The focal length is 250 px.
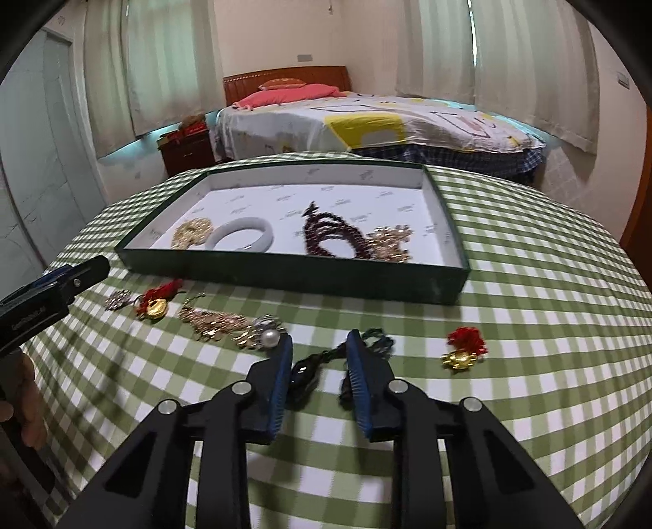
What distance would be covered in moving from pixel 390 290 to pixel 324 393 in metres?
0.08

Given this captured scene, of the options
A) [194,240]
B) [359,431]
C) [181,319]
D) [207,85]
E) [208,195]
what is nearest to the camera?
[359,431]

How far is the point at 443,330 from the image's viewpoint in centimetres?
14.7

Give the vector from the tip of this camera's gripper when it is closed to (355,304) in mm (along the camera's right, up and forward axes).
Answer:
(25, 19, 42)

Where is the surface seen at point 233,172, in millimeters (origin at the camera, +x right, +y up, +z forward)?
(-129, 165, 344)

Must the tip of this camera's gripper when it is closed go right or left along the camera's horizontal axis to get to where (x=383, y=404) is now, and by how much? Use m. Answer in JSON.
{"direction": "right", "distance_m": 0.020}

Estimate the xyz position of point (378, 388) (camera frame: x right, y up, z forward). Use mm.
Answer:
(21, -37, 78)

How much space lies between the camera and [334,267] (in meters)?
0.16

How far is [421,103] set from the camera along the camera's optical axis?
1.15m

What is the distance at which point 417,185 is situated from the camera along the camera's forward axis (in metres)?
0.30

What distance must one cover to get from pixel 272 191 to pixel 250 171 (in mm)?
55

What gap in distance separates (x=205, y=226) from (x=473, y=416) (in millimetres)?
285

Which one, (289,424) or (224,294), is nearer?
(289,424)

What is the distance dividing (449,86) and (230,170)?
5.885 feet

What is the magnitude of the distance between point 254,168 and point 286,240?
0.17m

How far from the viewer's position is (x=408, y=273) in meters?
0.15

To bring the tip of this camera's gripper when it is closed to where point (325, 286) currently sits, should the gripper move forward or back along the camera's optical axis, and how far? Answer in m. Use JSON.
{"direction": "forward", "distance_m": 0.044}

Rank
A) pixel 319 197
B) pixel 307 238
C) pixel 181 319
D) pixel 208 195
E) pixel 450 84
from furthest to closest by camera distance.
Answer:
pixel 450 84
pixel 208 195
pixel 319 197
pixel 307 238
pixel 181 319

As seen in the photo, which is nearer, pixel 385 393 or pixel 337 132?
pixel 385 393

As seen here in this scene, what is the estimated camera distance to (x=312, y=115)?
1.714 ft

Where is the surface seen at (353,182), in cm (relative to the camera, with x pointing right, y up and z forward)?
(4.9, 13.2, 31.8)

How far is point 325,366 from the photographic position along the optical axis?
0.14 m

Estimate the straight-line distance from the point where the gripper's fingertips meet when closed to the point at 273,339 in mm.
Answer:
30

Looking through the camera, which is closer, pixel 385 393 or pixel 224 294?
pixel 385 393

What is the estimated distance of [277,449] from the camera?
0.10 metres

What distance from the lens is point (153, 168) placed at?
1890 mm

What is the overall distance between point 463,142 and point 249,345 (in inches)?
34.29
